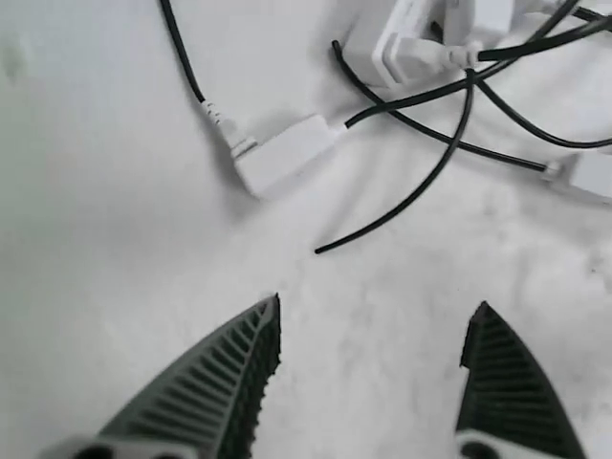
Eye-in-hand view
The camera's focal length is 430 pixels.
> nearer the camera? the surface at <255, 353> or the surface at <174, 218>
Looks like the surface at <255, 353>.
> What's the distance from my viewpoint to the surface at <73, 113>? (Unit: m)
Looks like 0.215 m.
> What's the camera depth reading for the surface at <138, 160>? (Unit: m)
Estimated at 0.216 m.
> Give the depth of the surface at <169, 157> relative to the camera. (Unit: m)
Approximately 0.214 m.
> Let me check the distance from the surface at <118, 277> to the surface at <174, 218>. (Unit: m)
They're about 0.045 m apart.
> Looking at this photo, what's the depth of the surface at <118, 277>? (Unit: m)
0.227 m.
